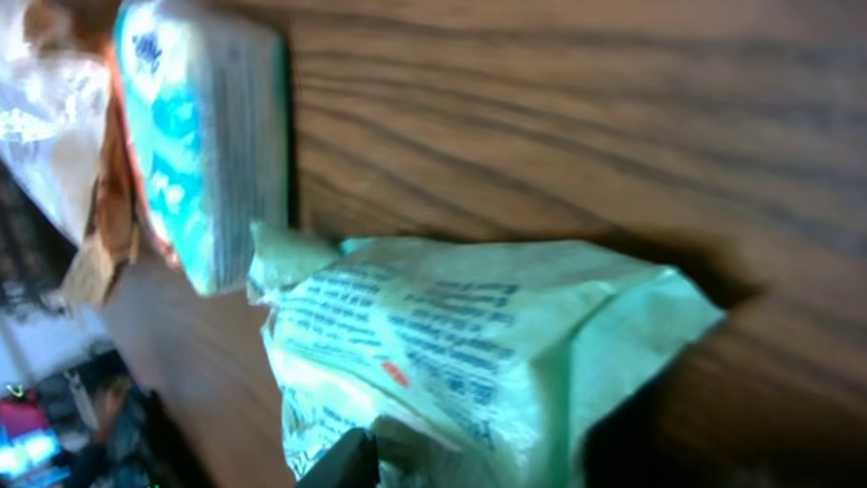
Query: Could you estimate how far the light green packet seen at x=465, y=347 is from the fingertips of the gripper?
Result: Around 3.4 cm to the light green packet seen at x=465, y=347.
